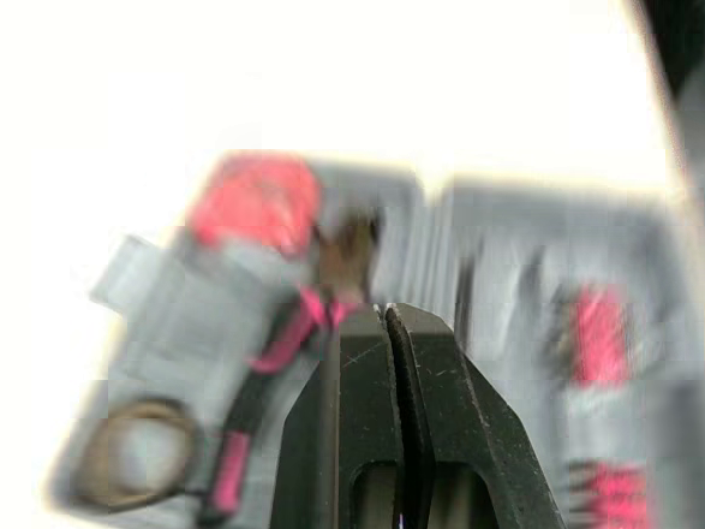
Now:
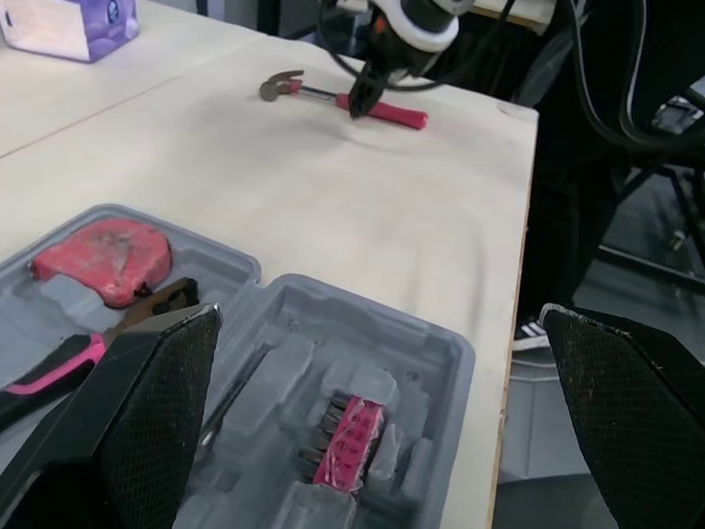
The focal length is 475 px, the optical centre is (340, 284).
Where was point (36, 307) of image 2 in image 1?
[223, 280]
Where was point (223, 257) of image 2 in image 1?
[376, 179]
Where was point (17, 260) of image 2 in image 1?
[180, 237]
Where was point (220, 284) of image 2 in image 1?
[385, 208]
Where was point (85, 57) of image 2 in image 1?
out of view
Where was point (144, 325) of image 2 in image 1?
on the gripper
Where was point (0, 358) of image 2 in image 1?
[222, 341]
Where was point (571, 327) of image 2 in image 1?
on the gripper
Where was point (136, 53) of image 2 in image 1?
out of view
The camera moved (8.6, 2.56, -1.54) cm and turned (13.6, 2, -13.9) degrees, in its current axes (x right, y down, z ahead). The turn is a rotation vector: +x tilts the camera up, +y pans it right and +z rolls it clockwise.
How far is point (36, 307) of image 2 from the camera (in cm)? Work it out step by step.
Same point in image 1: (223, 280)
Lens distortion: small
With the camera's turn undone = (223, 280) rotated by (-13.6, -2, 13.9) degrees = (194, 363)
Disparity in x = 194 - 36 = 158 px
Pixels from centre = 194 - 340 = -146 px
Depth = (focal length · move right - pixels from centre · move ahead) / disparity = (475 · 8.6 - (-146) · (-1.54)) / 158 = (4085 - 224.84) / 158 = 3860.16 / 158 = 24.4 cm
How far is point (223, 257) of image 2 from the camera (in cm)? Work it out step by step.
Same point in image 1: (376, 179)
Lens distortion: small
With the camera's turn undone = (376, 179) rotated by (-13.6, -2, 13.9) degrees = (369, 302)
Disparity in x = 369 - 223 = 146 px
Pixels from centre = 369 - 340 = 29 px
Depth = (focal length · move right - pixels from centre · move ahead) / disparity = (475 · 8.6 - 29 · (-1.54)) / 146 = (4085 - (-44.66)) / 146 = 4129.66 / 146 = 28.3 cm
